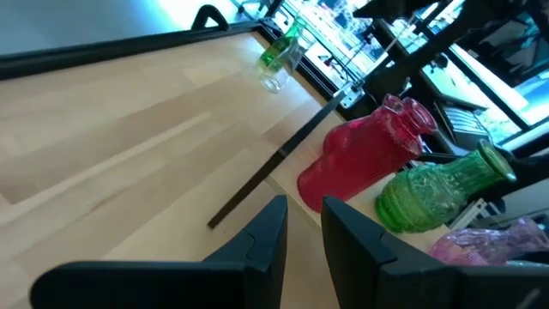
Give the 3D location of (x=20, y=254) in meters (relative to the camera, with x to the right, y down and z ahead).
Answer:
(-0.235, 0.089, 0.252)

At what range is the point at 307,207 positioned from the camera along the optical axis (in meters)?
0.28

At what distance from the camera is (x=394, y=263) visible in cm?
5.8

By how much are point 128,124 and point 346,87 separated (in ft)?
2.04

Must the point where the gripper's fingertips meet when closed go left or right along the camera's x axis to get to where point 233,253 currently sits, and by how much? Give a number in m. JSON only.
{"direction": "left", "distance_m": 0.020}

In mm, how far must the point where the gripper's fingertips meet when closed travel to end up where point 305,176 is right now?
176

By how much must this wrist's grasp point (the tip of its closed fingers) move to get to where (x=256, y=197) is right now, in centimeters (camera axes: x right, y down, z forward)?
(-4.2, 4.5, 33.3)

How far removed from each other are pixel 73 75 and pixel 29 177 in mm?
164

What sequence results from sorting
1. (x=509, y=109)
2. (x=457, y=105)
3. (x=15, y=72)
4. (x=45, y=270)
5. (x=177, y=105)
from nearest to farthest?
(x=45, y=270), (x=15, y=72), (x=177, y=105), (x=457, y=105), (x=509, y=109)

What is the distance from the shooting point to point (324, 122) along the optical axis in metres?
0.39

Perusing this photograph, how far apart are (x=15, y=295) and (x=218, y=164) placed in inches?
10.39

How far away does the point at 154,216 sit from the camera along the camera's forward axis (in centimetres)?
33.8

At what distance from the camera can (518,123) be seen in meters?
2.99

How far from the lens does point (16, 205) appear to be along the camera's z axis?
271 mm

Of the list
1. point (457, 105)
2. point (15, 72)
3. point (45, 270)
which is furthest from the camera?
point (457, 105)

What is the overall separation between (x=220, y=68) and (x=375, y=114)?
0.43m

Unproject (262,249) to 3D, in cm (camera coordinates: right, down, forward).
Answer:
(-0.3, 2.1, 6.3)

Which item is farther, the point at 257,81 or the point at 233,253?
the point at 257,81

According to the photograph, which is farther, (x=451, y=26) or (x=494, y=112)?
(x=494, y=112)

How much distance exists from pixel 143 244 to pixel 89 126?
170 millimetres

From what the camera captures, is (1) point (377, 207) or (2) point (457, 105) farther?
(2) point (457, 105)

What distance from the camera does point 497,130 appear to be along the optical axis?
311.6 cm

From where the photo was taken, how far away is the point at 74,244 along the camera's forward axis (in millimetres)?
279

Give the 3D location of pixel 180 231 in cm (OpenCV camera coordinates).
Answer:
(-12.0, 9.2, 34.6)

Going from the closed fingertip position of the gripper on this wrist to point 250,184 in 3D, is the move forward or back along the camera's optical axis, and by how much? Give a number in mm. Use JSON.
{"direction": "forward", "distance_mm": 181}

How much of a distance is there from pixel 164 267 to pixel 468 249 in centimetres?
37.3

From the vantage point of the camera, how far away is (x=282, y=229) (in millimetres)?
77
